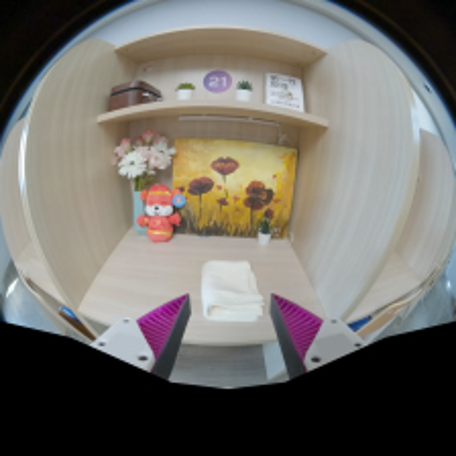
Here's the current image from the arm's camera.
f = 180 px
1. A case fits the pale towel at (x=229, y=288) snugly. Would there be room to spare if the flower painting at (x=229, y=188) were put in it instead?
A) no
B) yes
A
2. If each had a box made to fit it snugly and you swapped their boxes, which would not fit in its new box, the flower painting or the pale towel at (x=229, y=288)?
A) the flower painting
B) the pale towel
A
